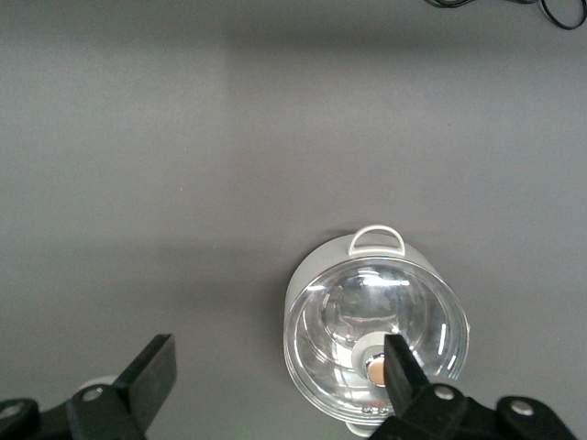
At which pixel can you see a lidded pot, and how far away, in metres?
(376, 335), 0.421 m
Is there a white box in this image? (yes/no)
No.
